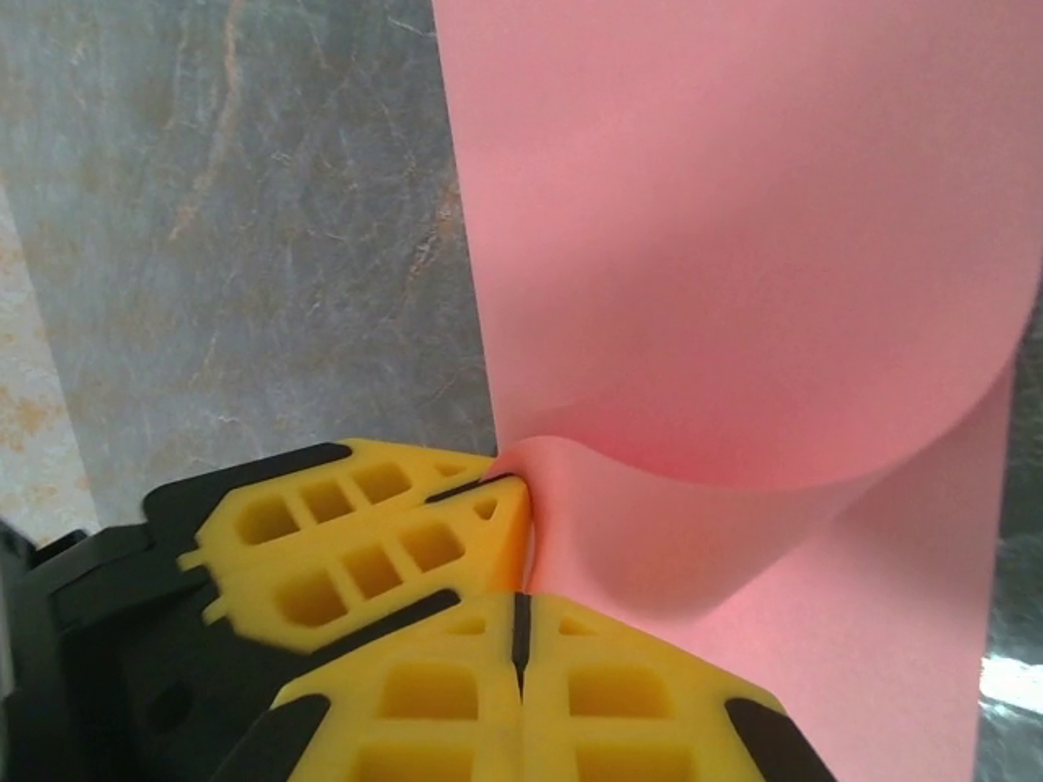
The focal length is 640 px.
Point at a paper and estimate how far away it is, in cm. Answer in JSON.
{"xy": [755, 227], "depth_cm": 9.5}
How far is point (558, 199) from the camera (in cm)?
11.9
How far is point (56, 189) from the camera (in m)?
0.389
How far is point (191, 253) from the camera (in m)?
0.255
